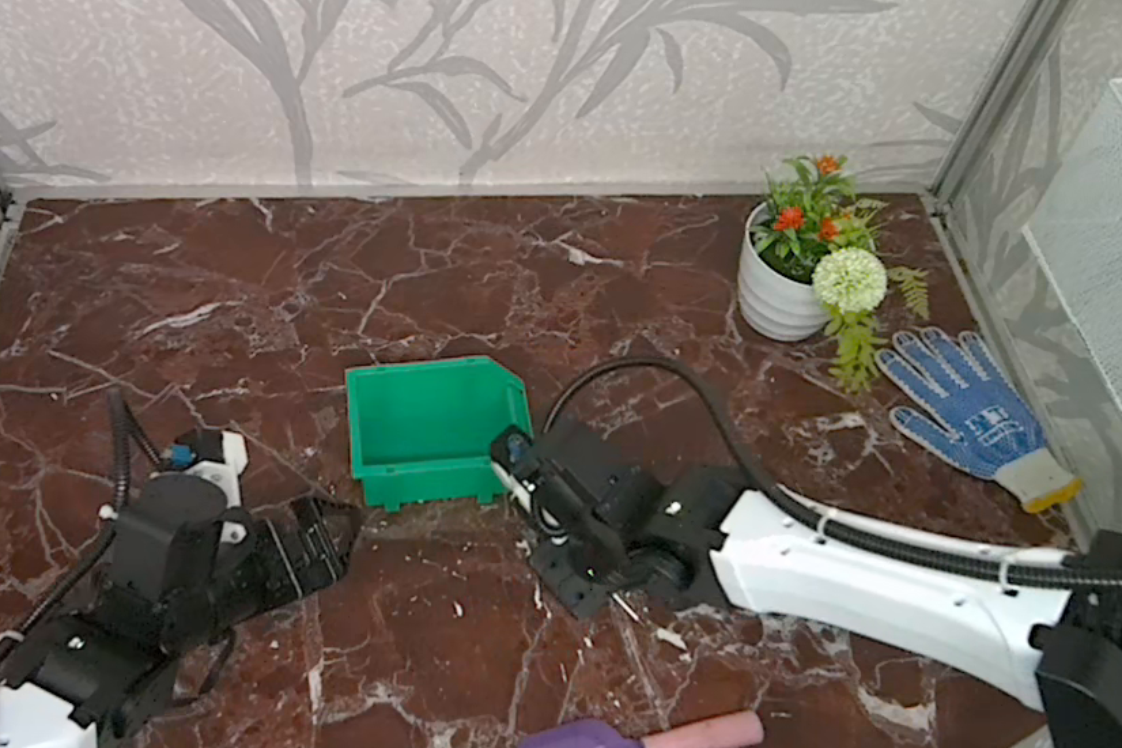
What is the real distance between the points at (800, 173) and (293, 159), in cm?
59.4
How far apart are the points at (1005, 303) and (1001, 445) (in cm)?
24.3
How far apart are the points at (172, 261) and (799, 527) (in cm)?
81.0
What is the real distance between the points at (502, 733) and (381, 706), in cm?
10.5
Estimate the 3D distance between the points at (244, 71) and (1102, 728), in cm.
97.2
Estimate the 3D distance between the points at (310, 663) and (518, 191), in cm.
61.7
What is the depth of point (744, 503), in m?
0.60
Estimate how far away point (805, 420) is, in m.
1.04
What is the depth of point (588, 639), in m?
0.89
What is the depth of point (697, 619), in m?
0.90
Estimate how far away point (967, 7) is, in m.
1.08
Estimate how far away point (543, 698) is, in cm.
85.9
